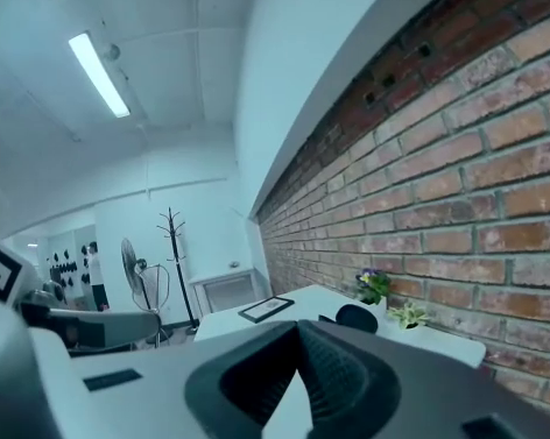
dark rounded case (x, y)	(358, 317)
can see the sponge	No
